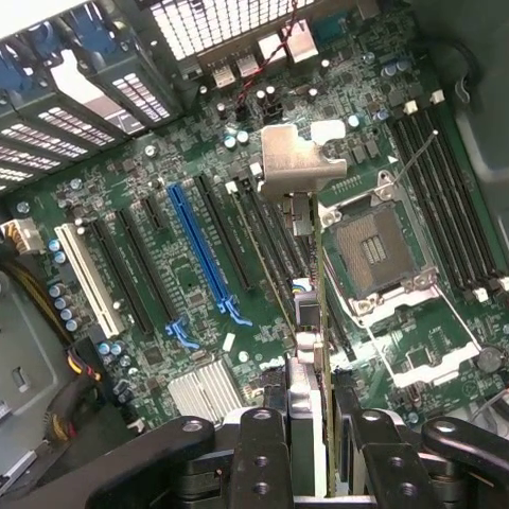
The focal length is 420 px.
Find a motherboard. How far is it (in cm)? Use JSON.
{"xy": [197, 265], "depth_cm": 30.6}
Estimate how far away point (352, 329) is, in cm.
31.4
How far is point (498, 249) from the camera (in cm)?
31.4
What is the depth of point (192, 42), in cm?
24.5
